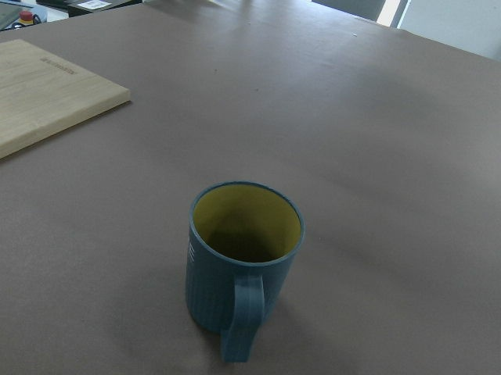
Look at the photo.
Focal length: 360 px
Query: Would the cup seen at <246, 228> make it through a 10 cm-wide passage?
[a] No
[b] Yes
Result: b
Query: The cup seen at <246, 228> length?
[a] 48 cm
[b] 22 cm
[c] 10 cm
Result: c
